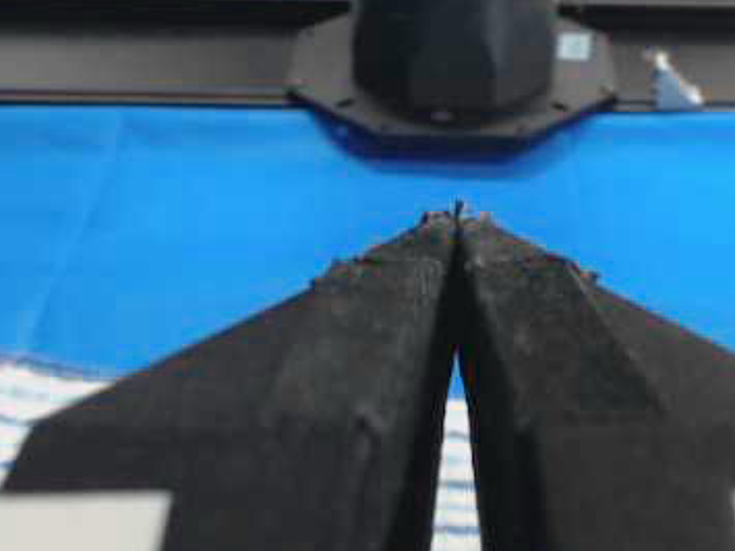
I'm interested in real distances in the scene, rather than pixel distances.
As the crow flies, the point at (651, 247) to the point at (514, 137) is 12.1 cm.
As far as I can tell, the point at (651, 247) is 69.6 cm from the camera.
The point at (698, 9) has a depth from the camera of 94.5 cm.
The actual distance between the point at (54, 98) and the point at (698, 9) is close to 46.0 cm.
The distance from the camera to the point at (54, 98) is 86.6 cm.
